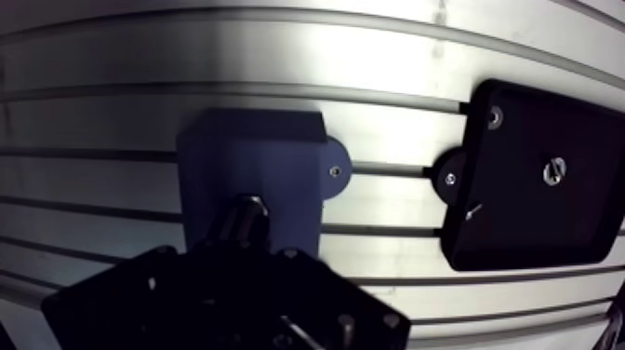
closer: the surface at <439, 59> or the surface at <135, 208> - The surface at <439, 59>.
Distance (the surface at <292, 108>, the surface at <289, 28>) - 5.3 cm.
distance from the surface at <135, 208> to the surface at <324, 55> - 18.3 cm.
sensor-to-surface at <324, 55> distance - 21.6 cm.
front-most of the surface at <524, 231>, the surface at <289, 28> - The surface at <289, 28>.
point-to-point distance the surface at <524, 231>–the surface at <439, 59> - 16.8 cm.
